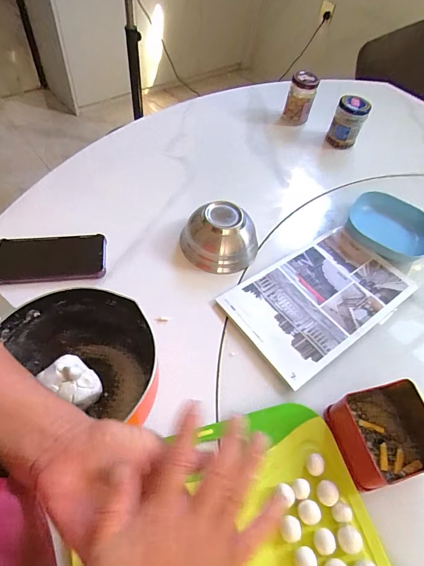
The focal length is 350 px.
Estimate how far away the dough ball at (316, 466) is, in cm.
38.6
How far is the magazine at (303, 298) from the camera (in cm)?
52.6
